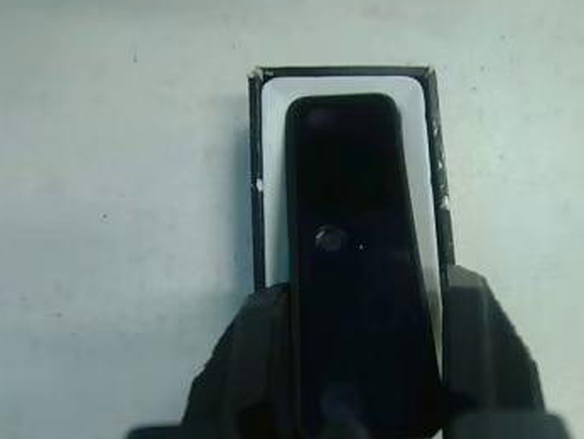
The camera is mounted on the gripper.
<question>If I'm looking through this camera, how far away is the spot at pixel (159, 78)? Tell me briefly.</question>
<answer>About 6.5 in.</answer>
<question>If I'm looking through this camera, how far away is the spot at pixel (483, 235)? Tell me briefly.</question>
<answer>About 5.8 in.</answer>
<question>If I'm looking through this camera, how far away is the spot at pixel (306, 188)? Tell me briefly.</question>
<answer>About 4.7 in.</answer>
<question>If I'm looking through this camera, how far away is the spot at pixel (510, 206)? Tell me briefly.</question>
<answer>About 6.0 in.</answer>
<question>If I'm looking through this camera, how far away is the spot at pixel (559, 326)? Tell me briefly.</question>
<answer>About 5.4 in.</answer>
